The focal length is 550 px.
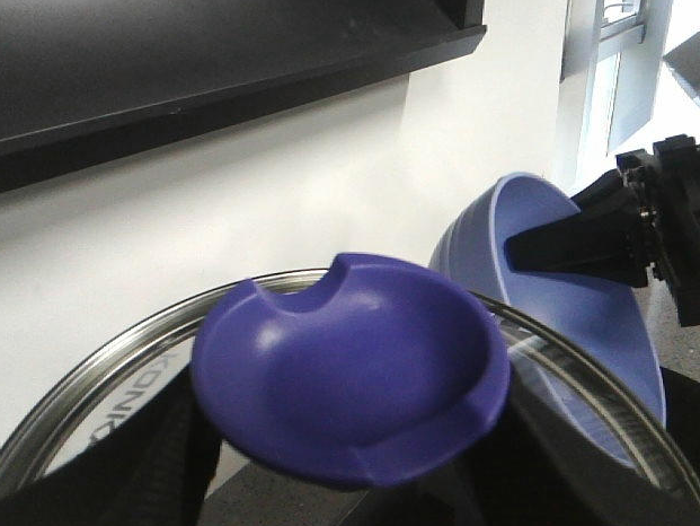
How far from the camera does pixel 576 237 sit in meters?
0.316

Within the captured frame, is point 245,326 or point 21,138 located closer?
point 245,326

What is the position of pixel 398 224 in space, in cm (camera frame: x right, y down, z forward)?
(5.0, -4.0, 57.5)

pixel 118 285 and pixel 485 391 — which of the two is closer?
pixel 485 391

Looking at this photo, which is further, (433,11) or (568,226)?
(433,11)

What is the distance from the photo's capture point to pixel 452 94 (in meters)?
0.593

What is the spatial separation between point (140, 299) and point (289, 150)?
6.22 inches

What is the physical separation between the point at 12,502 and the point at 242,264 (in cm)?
36.1

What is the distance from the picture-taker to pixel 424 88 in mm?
549

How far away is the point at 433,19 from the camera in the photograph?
436 mm

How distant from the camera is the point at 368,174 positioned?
0.515 metres

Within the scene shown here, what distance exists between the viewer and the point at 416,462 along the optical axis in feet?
0.279

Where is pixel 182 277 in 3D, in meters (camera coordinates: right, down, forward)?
(-0.114, 0.009, 0.380)

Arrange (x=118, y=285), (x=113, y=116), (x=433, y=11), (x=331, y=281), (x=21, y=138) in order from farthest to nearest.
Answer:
(x=433, y=11) → (x=118, y=285) → (x=113, y=116) → (x=21, y=138) → (x=331, y=281)

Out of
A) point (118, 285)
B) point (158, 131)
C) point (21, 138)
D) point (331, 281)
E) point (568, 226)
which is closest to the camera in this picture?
point (331, 281)

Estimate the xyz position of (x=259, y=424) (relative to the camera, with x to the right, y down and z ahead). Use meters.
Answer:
(-0.015, 0.027, 0.094)

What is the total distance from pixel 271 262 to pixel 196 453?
344 mm

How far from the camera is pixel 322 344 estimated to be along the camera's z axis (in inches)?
4.31

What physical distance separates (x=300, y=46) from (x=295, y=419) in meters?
0.290

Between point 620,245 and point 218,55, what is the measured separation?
0.242 metres

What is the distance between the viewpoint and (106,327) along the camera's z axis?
1.132ft

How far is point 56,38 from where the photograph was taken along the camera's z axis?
0.789 feet

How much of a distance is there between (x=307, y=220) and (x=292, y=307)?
0.354m
